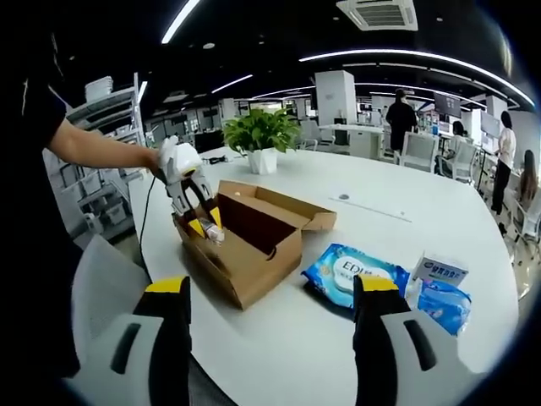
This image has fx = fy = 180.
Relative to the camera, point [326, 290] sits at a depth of 0.253 m.
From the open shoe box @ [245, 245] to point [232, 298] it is 0.167 m.
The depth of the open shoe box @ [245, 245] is 0.426 m.
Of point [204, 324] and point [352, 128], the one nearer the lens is point [204, 324].
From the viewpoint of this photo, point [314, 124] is 3.179 m away.
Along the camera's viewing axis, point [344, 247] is 0.326 m out.
